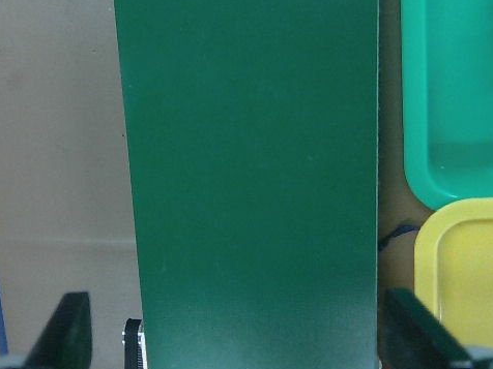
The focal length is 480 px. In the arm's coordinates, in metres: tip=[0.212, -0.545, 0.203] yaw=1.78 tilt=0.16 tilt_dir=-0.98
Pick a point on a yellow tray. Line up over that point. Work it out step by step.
Yellow tray: pixel (471, 246)
Going straight down, the gripper lands at: (252, 192)
Offset right in the image: about 0.152 m
Offset up in the image: about -0.055 m
Image right, in the arm's axes = (cos(yaw), sin(yaw)) = (cos(1.78), sin(1.78)) = (-0.208, 0.978)
Image up, in the arm's axes = (-sin(yaw), cos(yaw)) = (-0.978, -0.208)
Move = offset right * image right + offset up * image up = 0.152 * (-0.208, 0.978) + (-0.055) * (-0.978, -0.208) = (0.022, 0.160) m
Target = tip + move = (0.212, -0.545) + (0.022, 0.160) = (0.234, -0.385) m
Length of the move = sqrt(0.022^2 + 0.160^2) = 0.162 m
Lined up already (within 0.02 m)? 0.162 >= 0.02, so no
